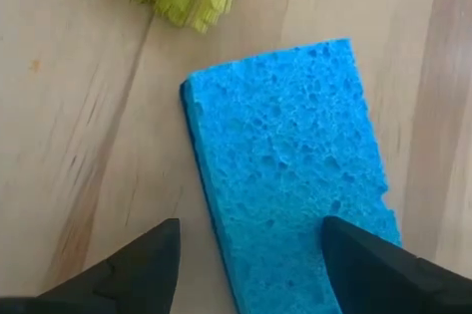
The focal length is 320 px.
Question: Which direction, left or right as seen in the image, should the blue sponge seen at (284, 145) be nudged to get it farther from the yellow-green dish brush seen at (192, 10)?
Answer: Right.

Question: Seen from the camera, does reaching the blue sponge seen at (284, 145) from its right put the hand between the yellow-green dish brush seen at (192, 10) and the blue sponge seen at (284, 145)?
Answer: No.

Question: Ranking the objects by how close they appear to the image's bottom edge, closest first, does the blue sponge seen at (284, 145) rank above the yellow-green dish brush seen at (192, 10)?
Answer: Yes.

